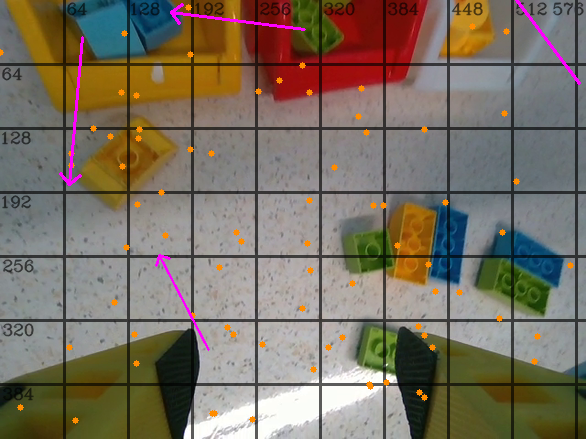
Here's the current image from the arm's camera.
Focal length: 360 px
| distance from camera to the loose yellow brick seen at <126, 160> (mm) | 235 |
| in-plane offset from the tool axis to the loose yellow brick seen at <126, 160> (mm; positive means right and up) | (-114, +1) |
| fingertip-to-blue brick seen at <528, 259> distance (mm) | 321 |
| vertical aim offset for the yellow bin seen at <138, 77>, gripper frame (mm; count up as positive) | +51 |
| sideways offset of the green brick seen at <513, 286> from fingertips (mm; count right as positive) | +196 |
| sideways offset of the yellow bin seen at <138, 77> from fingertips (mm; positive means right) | -103 |
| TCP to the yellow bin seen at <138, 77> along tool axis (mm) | 173 |
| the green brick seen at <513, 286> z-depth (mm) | 322 |
